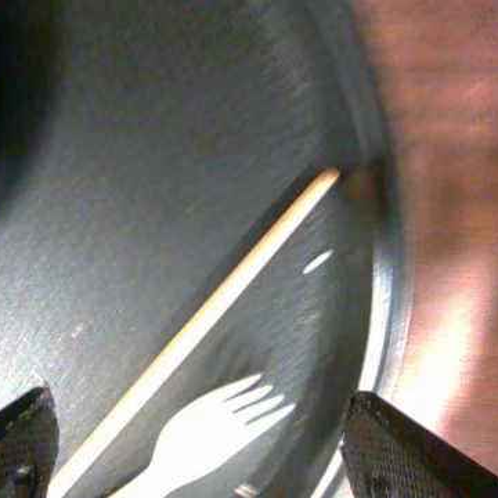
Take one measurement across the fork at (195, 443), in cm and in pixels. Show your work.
Real size ≈ 2.7 cm
Edges: (174, 415), (215, 469)
Size in pixels = √((215 - 174)² + (469 - 415)²) = 68 px
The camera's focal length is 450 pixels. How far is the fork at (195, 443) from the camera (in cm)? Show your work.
Distance = focal length · real size / size in pixels = 450 · 2.7 / 68 = 17.9 cm
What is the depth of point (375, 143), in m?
0.136
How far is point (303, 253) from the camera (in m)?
0.147
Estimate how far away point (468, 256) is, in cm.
14.3
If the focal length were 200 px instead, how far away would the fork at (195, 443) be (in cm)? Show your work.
Distance = focal length · real size / size in pixels = 200 · 2.7 / 68 = 7.9 cm
